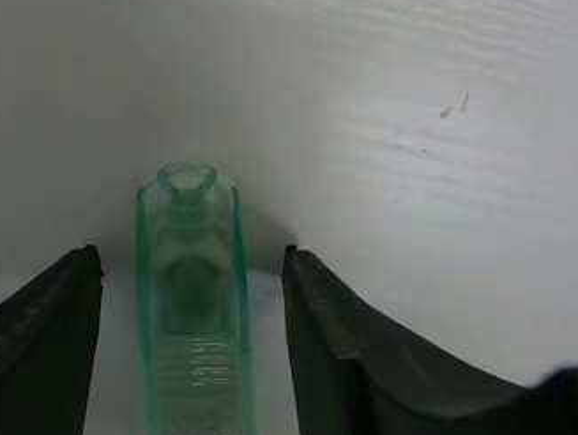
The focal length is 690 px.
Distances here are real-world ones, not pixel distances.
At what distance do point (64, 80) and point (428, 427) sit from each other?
10.0cm

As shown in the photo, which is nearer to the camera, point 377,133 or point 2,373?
point 2,373

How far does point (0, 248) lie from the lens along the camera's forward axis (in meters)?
0.143

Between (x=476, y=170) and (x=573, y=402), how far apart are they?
0.377ft

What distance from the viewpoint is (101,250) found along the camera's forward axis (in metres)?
0.146

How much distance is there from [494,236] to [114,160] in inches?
3.32

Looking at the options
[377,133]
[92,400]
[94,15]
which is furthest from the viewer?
[92,400]

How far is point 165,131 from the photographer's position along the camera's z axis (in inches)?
5.30

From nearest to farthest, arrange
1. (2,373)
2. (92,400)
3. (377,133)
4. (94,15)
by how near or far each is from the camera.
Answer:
(2,373) < (94,15) < (377,133) < (92,400)

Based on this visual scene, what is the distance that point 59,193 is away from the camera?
138 millimetres

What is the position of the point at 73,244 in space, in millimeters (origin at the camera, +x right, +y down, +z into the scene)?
(-46, 6, 145)

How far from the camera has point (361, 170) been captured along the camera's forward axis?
0.145 metres

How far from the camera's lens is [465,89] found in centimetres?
13.9

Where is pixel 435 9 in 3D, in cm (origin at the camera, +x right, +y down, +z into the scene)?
(2.7, -3.9, 13.0)

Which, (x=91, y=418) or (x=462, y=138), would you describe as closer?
(x=462, y=138)

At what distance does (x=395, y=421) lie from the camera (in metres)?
0.061

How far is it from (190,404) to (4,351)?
76mm

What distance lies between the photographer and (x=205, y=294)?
14.3 centimetres

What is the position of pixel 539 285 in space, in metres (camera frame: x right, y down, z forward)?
(0.057, 0.015, 0.167)

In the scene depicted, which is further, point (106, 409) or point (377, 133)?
point (106, 409)

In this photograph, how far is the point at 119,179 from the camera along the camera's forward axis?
0.454 feet

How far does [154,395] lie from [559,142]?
0.337ft
